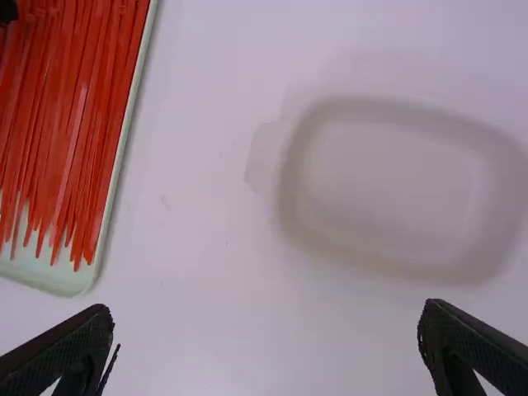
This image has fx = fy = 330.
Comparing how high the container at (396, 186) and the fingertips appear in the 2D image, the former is higher.
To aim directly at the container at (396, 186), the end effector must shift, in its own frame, down.
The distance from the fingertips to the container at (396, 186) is 0.22 m.
